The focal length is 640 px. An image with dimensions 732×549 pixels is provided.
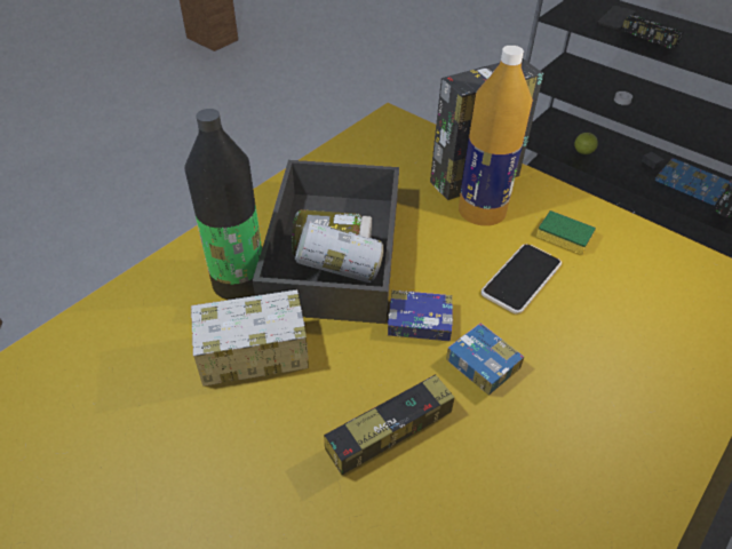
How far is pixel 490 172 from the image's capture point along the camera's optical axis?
3.472ft

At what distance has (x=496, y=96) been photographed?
38.28 inches

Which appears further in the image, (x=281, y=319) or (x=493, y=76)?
(x=493, y=76)

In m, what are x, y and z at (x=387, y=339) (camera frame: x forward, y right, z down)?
(0.963, 0.032, 0.098)

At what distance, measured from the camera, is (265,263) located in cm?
98.5

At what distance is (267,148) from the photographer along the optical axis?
8.981ft

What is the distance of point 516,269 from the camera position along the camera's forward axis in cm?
105.8

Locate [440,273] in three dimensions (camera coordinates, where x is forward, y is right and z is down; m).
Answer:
(1.059, 0.124, -0.001)

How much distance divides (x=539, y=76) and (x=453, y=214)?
276mm

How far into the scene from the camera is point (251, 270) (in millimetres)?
978

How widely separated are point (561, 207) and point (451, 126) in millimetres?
267

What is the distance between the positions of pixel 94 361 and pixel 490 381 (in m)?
0.568

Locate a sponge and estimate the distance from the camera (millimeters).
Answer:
(565,232), 1098 millimeters

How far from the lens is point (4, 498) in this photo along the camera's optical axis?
0.784 m

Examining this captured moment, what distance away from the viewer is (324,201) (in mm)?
1179

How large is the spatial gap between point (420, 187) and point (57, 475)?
30.23 inches

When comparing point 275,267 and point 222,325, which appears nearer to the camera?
point 222,325

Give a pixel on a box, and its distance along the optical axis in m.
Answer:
[420,316], 0.961 m
